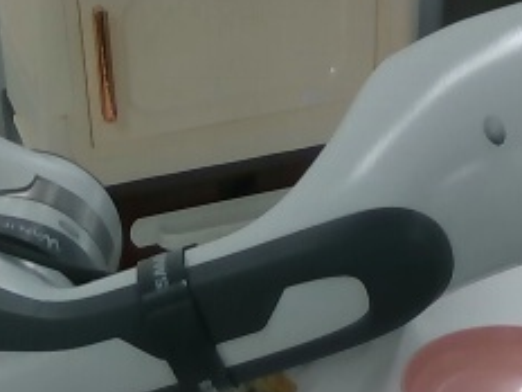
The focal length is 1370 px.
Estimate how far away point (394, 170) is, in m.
0.555
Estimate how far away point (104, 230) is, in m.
0.671
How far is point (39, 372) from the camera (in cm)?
57.8
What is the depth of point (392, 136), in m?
0.563
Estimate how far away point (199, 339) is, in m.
0.569
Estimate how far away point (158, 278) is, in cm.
56.9
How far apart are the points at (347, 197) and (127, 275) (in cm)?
9.7
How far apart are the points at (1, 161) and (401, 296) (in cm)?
20.5
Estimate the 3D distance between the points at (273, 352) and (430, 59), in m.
0.140
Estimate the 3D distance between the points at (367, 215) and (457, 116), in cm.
5.6
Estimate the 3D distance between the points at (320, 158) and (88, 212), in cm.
13.2
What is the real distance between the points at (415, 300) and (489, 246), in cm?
4.0
